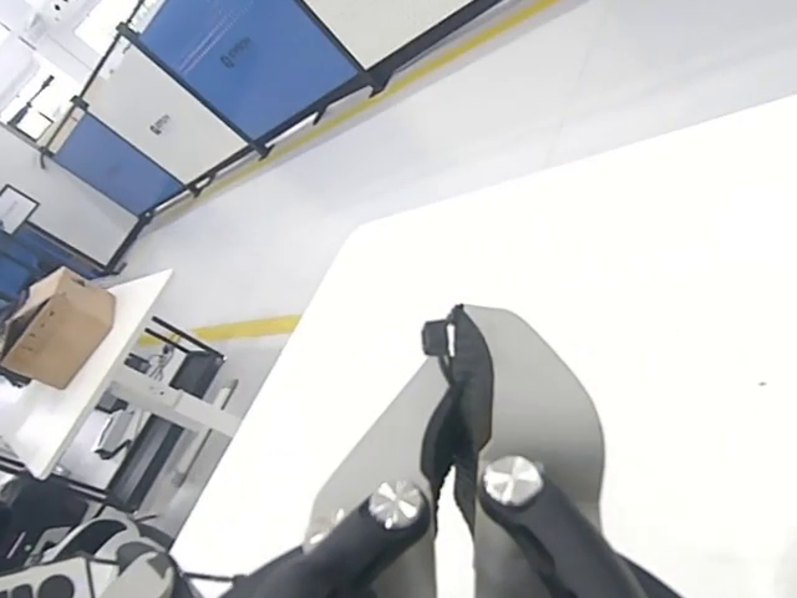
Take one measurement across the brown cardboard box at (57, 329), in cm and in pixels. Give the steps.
Real span ≈ 30.8 cm
Endpoints: (31, 378), (84, 280)
Span in the image = √((84 − 31)² + (378 − 280)²) = 111 px
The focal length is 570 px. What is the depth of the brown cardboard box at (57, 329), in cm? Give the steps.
Distance from the camera = focal length × real span / span in the image = 570 × 30.8 / 111 = 158.2 cm
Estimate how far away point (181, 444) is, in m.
2.303
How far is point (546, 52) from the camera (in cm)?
201.1
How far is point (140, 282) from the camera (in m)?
1.610
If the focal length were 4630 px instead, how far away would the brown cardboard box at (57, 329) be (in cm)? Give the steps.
Distance from the camera = focal length × real span / span in the image = 4630 × 30.8 / 111 = 1284.7 cm
